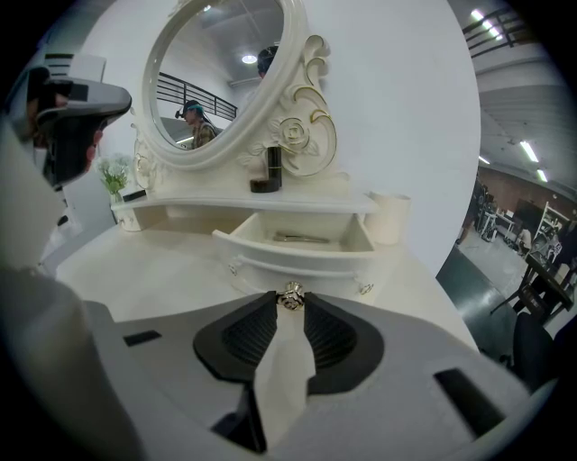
(1) Determine the distance from point x=211, y=311 to the dark tube @ x=274, y=164. I need it in centimetres. No need to be exact. Write numbers in words.
Solution: Twenty-four centimetres
(2) How far off is the cream cup @ x=388, y=219 from whoever took this picture? I need it in centimetres. No need to be exact. Write numbers in words.
Solution: Twenty-one centimetres
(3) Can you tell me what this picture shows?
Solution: A gripper is in front of a white vanity table with an open drawer and an ornate mirror, with a large workspace visible in the background on the right.
(4) depth from camera for the dark tube @ x=274, y=164
I need it in centimetres. No need to be exact. Write numbers in words.
Solution: Twenty-four centimetres
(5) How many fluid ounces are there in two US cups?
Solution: 16 fluid ounces
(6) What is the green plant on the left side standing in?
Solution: The green plant is standing in a white pot.
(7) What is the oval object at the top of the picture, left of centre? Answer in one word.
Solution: Mirror
(8) What distance is point x=179, y=202 from the camera at? I need it in centimetres. No need to be exact. Write numbers in words.
Solution: Twenty-one centimetres
